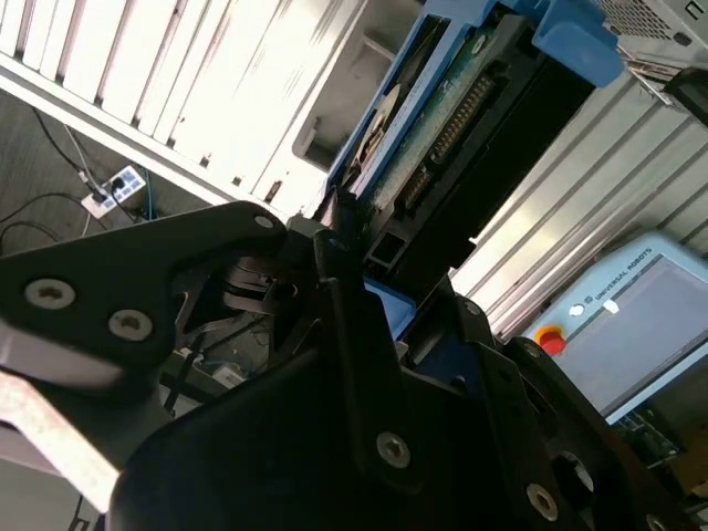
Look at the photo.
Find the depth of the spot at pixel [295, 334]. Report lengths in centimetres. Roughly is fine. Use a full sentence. The depth of the spot at pixel [295, 334] is 10 centimetres.
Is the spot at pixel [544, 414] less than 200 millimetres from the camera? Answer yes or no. yes
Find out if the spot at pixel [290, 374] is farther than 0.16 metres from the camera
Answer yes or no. no
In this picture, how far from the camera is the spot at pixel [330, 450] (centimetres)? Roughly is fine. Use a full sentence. Along the camera's viewing axis, the spot at pixel [330, 450] is 7 centimetres out.
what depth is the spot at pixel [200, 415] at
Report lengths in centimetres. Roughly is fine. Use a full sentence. Seen from the camera, the spot at pixel [200, 415] lies at a depth of 6 centimetres.
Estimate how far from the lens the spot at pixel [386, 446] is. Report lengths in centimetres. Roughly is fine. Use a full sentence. The spot at pixel [386, 446] has a depth from the camera of 7 centimetres.
